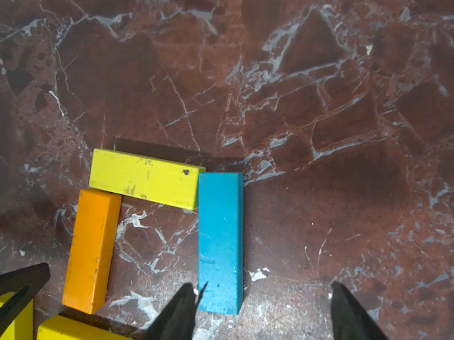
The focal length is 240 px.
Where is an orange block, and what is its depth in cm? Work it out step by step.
Pixel: (100, 203)
Edges: (71, 248), (111, 254)
Size in the image = sqrt((111 - 71)^2 + (254 - 248)^2) = 40 px
Physical size ≈ 3.1 cm
Distance = focal length * physical size / size in the image = 240 * 3.1 / 40 = 18.6 cm
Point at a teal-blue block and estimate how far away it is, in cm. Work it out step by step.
Pixel: (220, 187)
Edges: (199, 243), (242, 243)
Size in the image = 242 - 199 = 43 px
Physical size ≈ 3.1 cm
Distance = focal length * physical size / size in the image = 240 * 3.1 / 43 = 17.3 cm
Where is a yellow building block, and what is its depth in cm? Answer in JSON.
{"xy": [161, 181], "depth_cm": 17.5}
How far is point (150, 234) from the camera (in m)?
0.192
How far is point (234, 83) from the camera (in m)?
0.180
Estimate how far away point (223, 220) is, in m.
0.165
